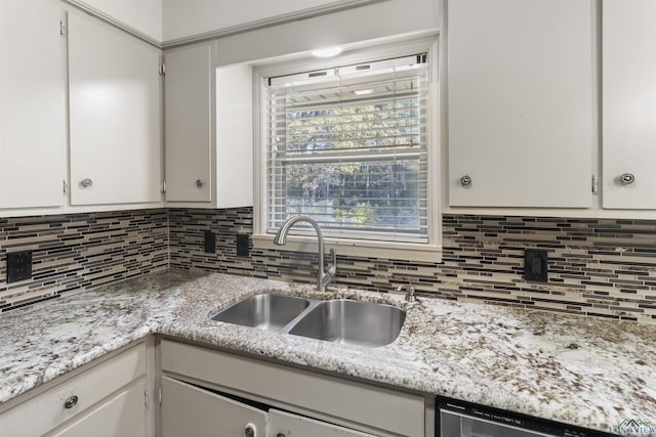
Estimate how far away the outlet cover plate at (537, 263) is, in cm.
133.5
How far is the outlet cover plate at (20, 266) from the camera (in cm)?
135.8
